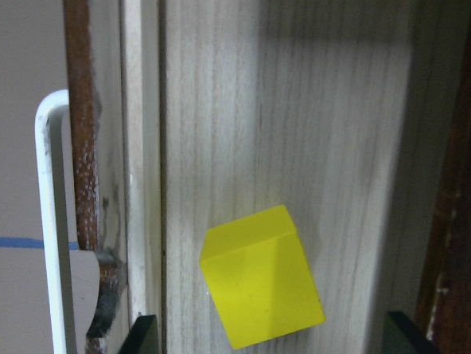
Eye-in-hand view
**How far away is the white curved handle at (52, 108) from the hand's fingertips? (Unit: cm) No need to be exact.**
14 centimetres

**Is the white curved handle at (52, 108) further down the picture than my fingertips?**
no

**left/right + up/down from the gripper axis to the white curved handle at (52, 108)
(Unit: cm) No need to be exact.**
left by 10 centimetres, then up by 9 centimetres

